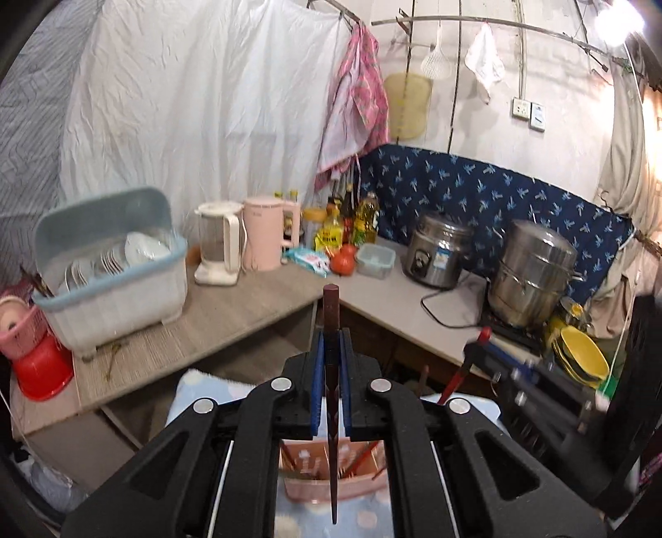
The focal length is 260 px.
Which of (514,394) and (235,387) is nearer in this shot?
(514,394)

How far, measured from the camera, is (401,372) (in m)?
1.00

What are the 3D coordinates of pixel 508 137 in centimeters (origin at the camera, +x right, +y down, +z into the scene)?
(82.8, -61.6, 86.1)

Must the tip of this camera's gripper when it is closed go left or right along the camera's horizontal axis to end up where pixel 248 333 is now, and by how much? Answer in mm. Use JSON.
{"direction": "left", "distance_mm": 202}

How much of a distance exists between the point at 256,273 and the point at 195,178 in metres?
0.38

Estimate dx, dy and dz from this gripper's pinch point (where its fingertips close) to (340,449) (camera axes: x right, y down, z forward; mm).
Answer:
(14, 234, 179)

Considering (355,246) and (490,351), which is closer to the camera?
(490,351)

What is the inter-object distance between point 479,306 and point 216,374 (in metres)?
1.03

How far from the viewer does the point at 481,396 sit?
63.1cm

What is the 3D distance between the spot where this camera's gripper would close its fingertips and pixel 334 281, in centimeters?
77.9

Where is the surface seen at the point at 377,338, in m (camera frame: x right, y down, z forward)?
(0.174, 0.263, 0.923)

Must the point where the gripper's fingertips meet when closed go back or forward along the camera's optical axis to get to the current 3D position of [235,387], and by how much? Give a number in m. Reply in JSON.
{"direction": "forward", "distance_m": 0.334}

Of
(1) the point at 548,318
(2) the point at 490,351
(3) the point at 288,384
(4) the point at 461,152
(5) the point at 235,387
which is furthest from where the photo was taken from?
(4) the point at 461,152

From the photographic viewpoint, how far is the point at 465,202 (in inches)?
39.97

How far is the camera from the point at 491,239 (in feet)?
3.27

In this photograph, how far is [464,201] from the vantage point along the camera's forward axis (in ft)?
3.33

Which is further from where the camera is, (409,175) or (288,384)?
(409,175)

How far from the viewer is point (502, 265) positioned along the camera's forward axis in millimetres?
707

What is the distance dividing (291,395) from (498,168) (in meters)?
1.17

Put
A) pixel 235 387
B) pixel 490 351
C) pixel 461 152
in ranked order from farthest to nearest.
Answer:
pixel 461 152 > pixel 235 387 > pixel 490 351

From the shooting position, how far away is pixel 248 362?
89.7 cm

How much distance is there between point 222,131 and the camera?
0.71 metres

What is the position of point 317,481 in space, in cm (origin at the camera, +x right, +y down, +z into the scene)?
(-1.7, 26.1, 23.2)

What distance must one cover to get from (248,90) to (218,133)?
0.717 ft

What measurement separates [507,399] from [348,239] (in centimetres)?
107.0

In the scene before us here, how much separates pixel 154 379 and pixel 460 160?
4.299 ft

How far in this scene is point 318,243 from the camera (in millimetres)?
1037
